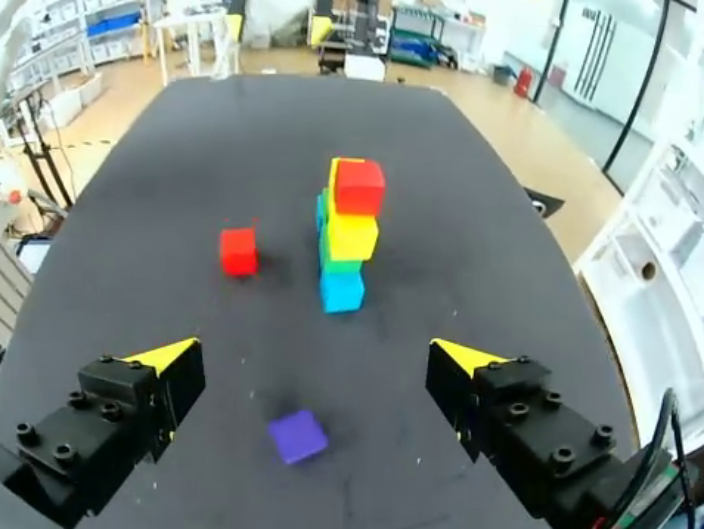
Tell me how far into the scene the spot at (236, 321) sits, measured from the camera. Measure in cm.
Roughly 24.9 cm.

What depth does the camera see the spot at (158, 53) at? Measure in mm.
Roughly 2891 mm.

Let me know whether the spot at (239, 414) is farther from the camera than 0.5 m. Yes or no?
No.

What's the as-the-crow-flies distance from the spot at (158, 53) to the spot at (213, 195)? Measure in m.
Roughly 4.451 m.

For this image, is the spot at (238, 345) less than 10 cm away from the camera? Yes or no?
No.

